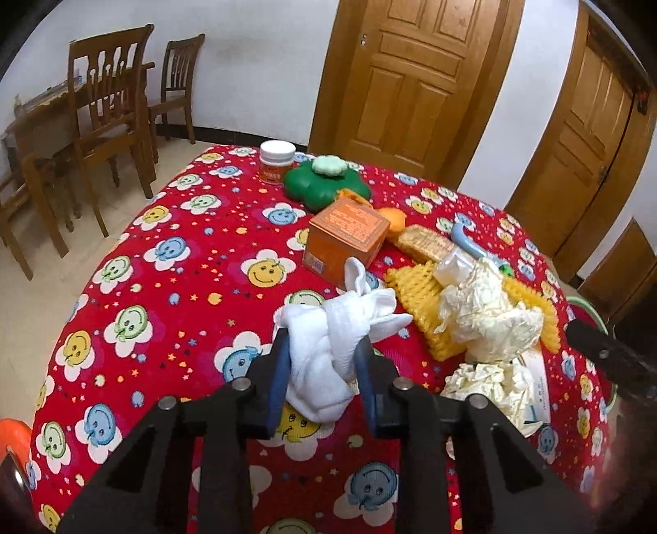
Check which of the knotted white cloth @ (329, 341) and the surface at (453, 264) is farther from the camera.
the surface at (453, 264)

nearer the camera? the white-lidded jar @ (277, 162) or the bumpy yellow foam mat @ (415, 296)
the bumpy yellow foam mat

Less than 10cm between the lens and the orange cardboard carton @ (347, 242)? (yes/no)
no

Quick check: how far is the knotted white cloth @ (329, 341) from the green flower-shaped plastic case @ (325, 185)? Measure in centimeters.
approximately 17.9cm

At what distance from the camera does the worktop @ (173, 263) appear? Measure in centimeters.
approximately 17.0cm

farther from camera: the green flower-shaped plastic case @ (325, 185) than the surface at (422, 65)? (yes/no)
no

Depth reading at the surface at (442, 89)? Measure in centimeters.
approximately 112.5cm

